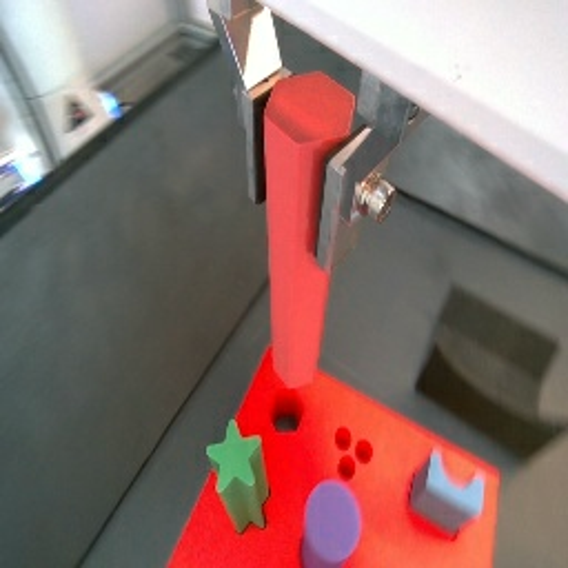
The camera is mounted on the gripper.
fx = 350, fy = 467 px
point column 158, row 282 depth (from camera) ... 37.6 centimeters
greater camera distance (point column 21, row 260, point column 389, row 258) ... Point column 389, row 258
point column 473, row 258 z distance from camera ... 48.0 centimeters
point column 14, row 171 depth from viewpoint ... 48.4 centimeters
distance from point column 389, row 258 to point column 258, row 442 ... 32.9 centimeters
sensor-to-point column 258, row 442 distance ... 22.1 centimeters
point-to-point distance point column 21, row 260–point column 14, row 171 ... 25.5 centimeters
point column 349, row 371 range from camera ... 40.6 centimeters
